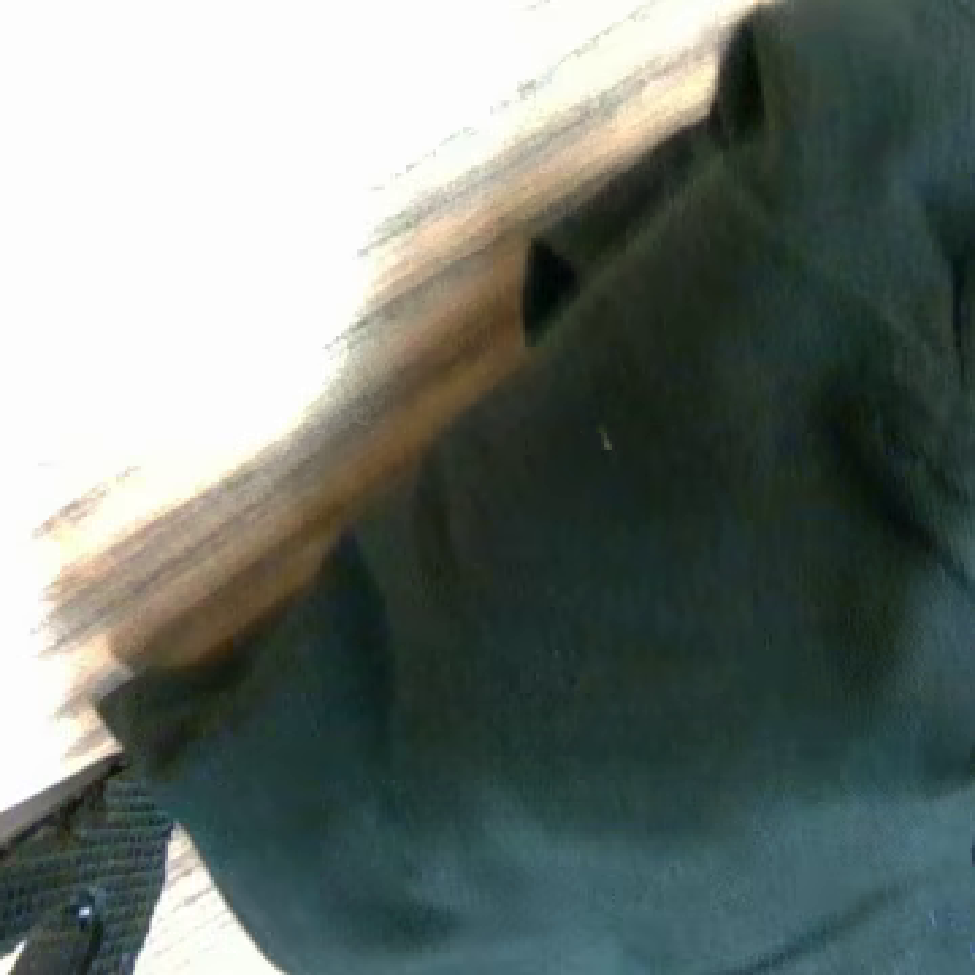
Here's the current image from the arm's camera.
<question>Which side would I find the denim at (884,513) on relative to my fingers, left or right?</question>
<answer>right</answer>
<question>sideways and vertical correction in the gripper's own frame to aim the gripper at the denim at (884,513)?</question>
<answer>right 1.4 inches, up 1.1 inches</answer>
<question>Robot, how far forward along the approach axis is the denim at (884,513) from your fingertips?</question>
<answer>~0.6 inches</answer>
